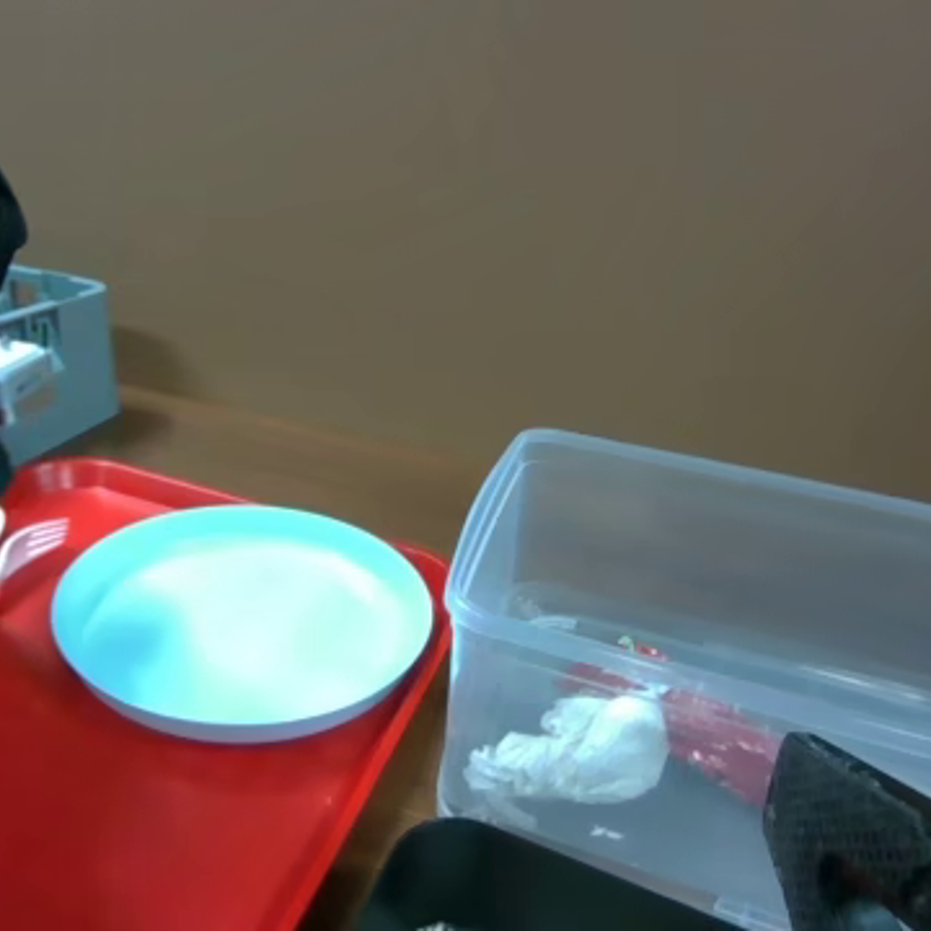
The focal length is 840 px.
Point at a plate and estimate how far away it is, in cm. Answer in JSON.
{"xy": [244, 611], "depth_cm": 42.8}
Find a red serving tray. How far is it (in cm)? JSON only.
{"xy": [140, 828], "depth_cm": 30.5}
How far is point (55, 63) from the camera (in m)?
0.629
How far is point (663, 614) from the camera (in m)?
0.434
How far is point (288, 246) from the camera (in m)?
0.619
